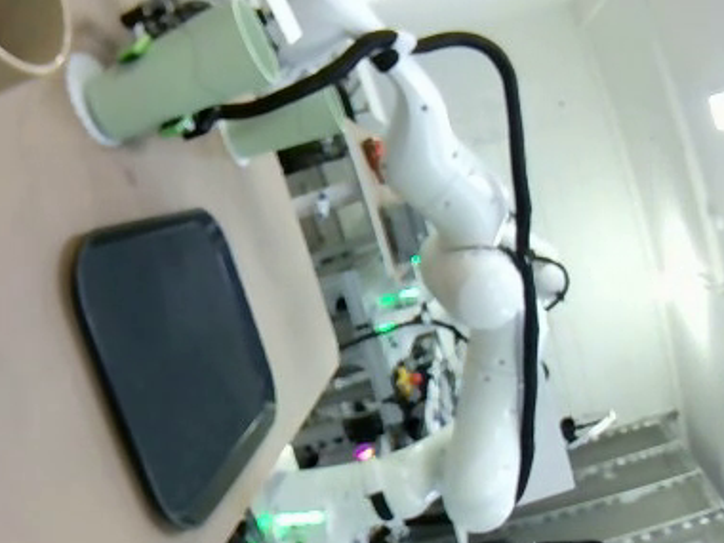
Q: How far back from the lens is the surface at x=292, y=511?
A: 104.7 cm.
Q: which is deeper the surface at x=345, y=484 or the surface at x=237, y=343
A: The surface at x=345, y=484.
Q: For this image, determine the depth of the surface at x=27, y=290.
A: 43.9 cm.
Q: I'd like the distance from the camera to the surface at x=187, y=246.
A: 71.6 cm.
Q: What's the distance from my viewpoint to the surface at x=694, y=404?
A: 486.9 cm.
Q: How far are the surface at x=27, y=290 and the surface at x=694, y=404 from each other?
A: 533.4 cm.
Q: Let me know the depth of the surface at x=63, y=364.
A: 45.5 cm.
